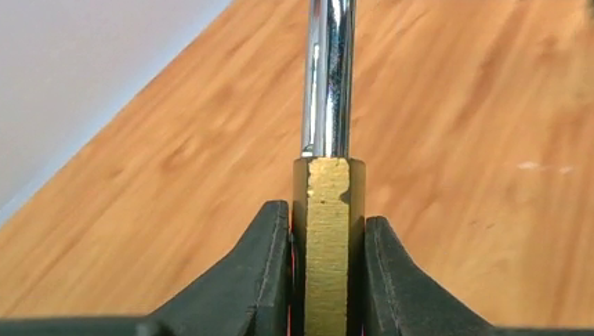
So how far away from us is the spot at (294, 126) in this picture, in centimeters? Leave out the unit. 65.7
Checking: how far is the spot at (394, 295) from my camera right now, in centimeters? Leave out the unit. 9.0
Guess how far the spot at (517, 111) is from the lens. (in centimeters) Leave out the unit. 56.8
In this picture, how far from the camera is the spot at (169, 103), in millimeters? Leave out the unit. 772
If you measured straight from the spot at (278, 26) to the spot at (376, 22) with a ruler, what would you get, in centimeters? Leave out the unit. 14.8
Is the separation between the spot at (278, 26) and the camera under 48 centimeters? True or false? false
